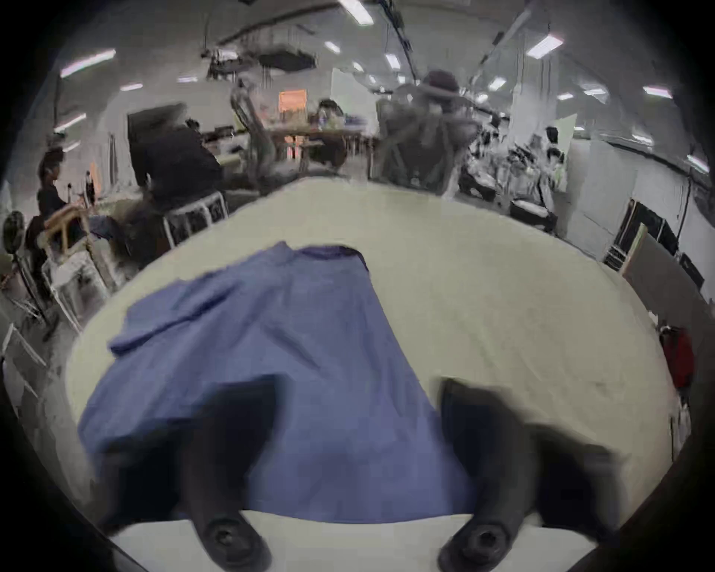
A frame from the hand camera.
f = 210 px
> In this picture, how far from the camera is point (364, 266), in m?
0.346
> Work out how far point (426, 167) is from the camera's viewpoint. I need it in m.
0.978
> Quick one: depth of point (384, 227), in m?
0.527
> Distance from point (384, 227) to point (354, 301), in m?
0.302
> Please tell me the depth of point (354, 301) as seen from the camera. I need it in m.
0.289
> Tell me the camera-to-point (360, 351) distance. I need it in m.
0.232
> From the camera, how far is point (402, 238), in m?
0.489
